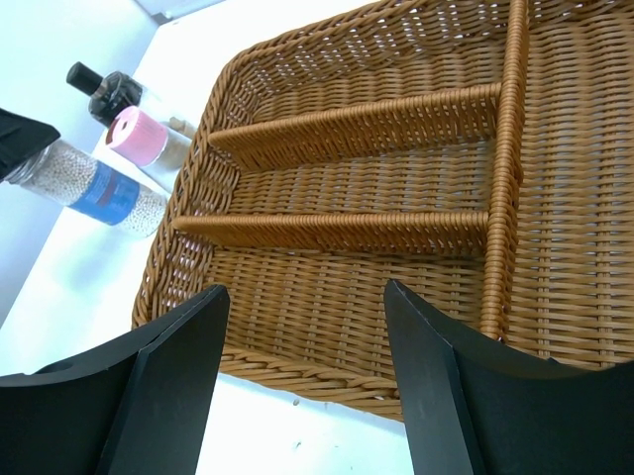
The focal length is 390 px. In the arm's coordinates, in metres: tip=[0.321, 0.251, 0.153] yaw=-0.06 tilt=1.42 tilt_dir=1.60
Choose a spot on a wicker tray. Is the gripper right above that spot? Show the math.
Wicker tray: at (307, 335)
Where the gripper would land: (413, 355)
Error right in the picture: about -0.077 m
Error up in the picture: about 0.024 m
Picture right, in the arm's axes = (cos(yaw), sin(yaw)) = (cos(-0.06), sin(-0.06)) = (0.998, -0.060)
Picture up, in the arm's axes = (-sin(yaw), cos(yaw)) = (0.060, 0.998)
Move = error right * picture right + error up * picture up = -0.077 * (0.998, -0.060) + 0.024 * (0.060, 0.998) = (-0.075, 0.029) m
Target = tip + move = (0.321, 0.251) + (-0.075, 0.029) = (0.246, 0.280) m
Distance to move = sqrt((-0.075)^2 + 0.029^2) = 0.080 m
Lined up (within 0.02 m)? 0.080 >= 0.02, so no
